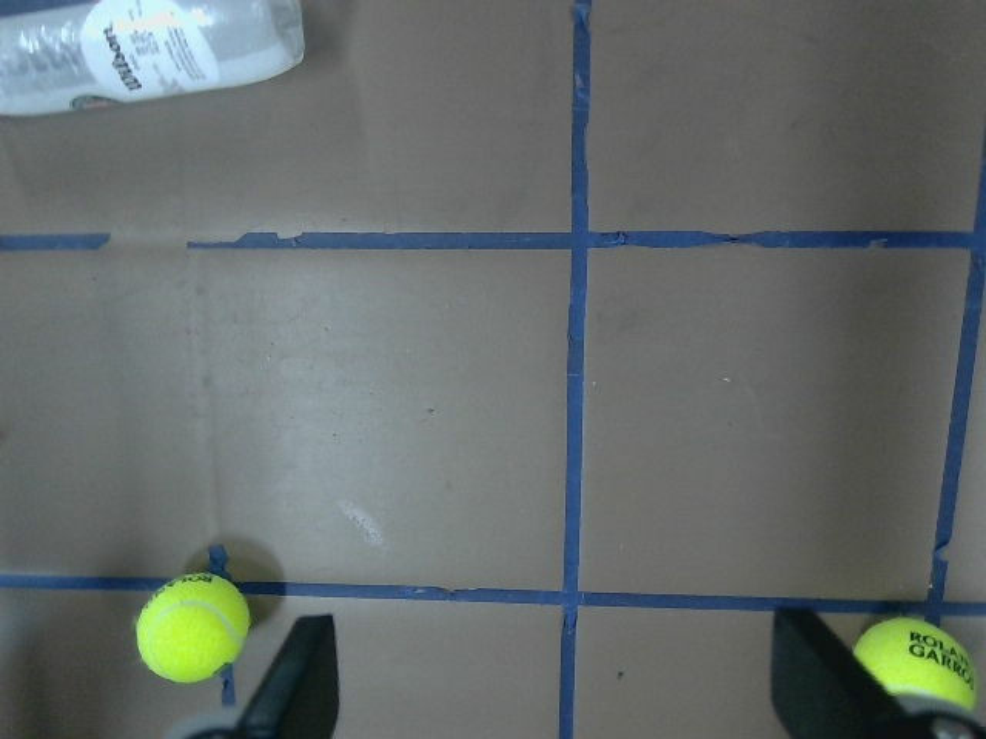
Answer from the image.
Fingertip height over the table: 12 in
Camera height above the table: 18 in
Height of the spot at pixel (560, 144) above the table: 0 in
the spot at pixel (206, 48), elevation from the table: 2 in
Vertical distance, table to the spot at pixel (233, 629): 2 in
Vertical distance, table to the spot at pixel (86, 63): 2 in
